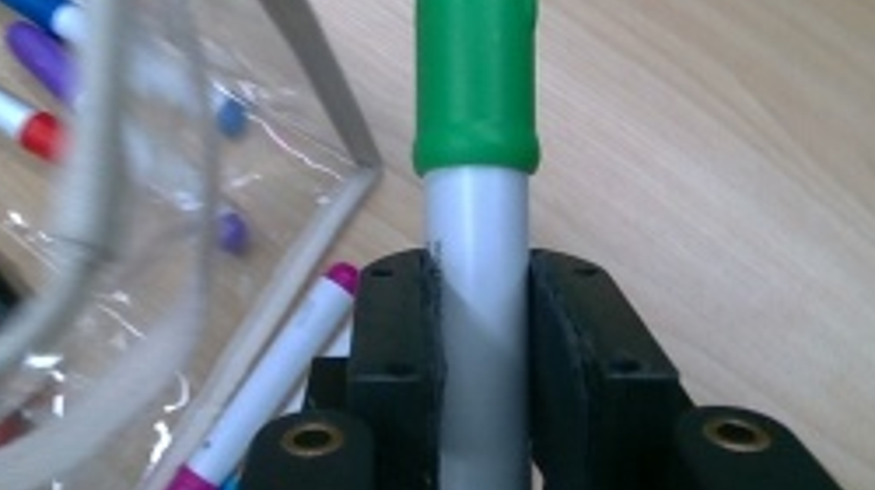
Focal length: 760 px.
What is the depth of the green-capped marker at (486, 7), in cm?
11.2
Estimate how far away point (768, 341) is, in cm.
28.1
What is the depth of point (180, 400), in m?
0.275
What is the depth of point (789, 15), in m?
0.319
